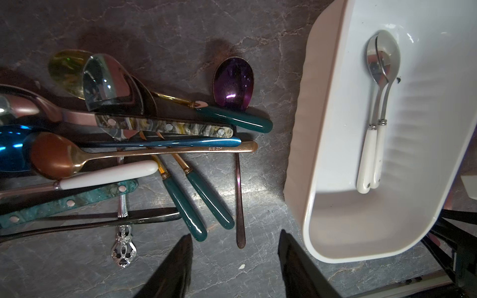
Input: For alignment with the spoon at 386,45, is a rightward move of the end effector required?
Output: yes
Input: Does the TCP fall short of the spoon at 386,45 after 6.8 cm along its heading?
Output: yes
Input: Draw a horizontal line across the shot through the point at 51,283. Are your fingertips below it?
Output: no
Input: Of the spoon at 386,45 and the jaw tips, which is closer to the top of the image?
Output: the spoon at 386,45
